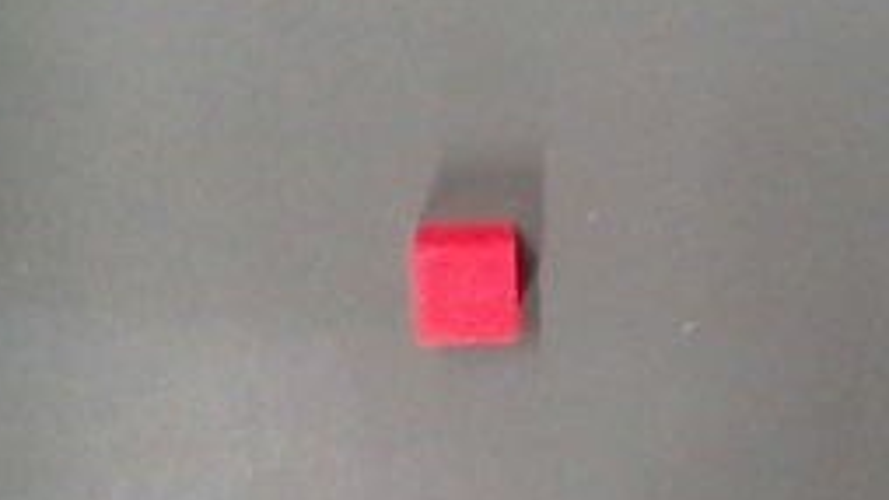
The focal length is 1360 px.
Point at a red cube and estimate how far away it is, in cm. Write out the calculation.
Position in the image: (463, 260)
Endpoints: (467, 225), (467, 344)
Size in pixels = 344 - 225 = 119 px
Physical size ≈ 4.1 cm
Distance from the camera = focal length * physical size / size in pixels = 1360 * 4.1 / 119 = 46.9 cm
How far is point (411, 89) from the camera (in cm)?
47.8
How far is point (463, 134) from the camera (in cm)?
48.5
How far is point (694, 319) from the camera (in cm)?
51.8
